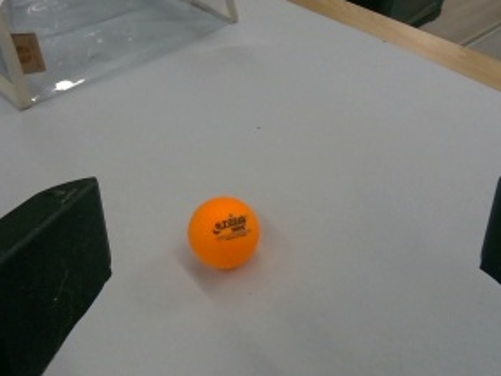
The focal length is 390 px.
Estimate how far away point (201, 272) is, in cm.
22.2
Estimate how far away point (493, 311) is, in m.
0.210
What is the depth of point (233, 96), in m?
0.342
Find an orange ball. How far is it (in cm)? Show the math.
Pixel: (223, 232)
Opposite edges: (187, 233), (260, 233)
Size in the image = 260 - 187 = 73 px
Real size ≈ 3.9 cm
Depth = focal length * real size / size in the image = 390 * 3.9 / 73 = 20.8 cm
